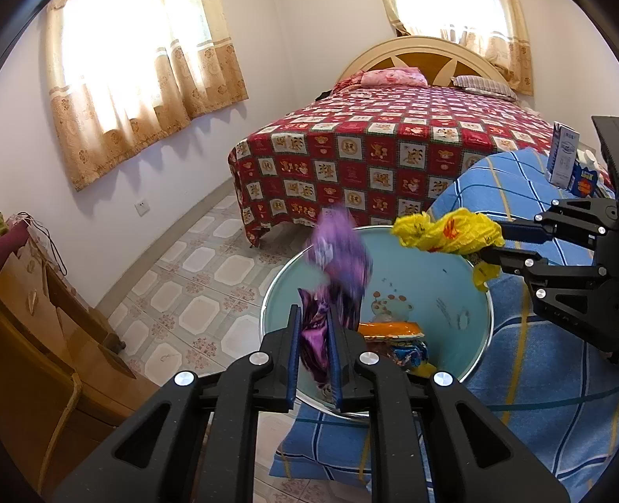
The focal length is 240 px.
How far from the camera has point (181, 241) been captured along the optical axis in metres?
1.494

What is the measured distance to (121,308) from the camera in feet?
3.627

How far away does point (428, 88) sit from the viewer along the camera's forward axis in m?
1.540

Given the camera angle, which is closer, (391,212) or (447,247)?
(447,247)

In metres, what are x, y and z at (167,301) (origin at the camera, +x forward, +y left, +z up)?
(1.090, 0.744, -0.262)

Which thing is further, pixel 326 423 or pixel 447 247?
pixel 326 423

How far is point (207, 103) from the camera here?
138.8 cm

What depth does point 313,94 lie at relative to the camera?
2370mm

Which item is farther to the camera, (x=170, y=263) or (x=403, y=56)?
(x=403, y=56)

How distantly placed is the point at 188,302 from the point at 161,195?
780mm

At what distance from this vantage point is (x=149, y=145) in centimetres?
110.7

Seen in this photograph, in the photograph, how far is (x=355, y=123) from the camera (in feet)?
2.285

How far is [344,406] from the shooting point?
6.1 centimetres

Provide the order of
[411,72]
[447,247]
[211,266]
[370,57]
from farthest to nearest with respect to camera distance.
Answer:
1. [370,57]
2. [411,72]
3. [211,266]
4. [447,247]

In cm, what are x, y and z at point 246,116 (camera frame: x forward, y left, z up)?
(187.3, 56.3, 121.0)

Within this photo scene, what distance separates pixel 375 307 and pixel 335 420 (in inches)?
7.62

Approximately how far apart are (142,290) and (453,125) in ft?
5.557

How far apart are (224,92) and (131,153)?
925 millimetres

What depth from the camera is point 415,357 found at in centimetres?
26.7

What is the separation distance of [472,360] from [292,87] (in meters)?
2.952

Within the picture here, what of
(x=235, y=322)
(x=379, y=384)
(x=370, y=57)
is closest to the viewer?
(x=379, y=384)

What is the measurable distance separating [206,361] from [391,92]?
6.301 ft

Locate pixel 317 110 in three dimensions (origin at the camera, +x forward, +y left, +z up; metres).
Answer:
(1.015, -0.038, 0.673)
